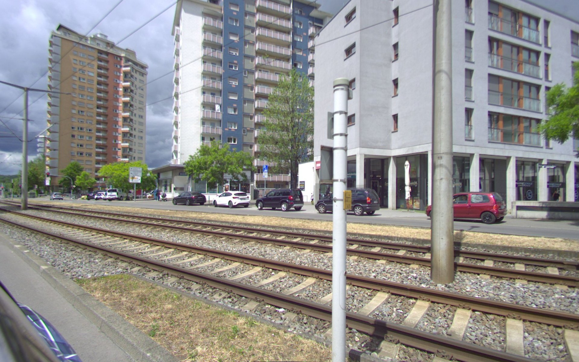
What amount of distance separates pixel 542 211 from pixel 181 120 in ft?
168

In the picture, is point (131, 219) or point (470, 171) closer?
point (131, 219)

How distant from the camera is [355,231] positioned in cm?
1048

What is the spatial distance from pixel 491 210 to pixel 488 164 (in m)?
15.9

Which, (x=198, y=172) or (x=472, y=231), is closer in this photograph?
(x=472, y=231)

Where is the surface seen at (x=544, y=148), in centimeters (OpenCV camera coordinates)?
(2131, -248, 2467)

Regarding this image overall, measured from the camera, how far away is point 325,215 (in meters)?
19.9

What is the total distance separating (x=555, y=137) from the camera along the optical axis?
25.3 meters

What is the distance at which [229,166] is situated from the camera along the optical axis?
32.4 meters

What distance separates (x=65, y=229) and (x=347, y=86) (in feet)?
48.5

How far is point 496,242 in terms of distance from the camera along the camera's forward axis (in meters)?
7.94

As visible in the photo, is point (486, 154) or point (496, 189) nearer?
point (486, 154)

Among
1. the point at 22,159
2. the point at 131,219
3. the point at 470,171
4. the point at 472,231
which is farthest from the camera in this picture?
the point at 22,159

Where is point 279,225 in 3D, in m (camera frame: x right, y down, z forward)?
(-0.23, 1.84, 12.54)

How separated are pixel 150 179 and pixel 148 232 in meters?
41.9

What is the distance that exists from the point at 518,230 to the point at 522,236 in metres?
2.82

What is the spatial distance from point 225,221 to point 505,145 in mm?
21938

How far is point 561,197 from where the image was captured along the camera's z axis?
2702 centimetres

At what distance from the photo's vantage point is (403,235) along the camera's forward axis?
9755 millimetres

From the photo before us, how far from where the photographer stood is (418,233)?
10.1 m

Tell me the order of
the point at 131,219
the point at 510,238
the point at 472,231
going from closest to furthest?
the point at 510,238, the point at 472,231, the point at 131,219

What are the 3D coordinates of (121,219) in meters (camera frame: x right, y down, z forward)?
(-9.69, 2.29, 17.84)

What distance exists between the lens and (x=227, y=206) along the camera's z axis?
2660cm
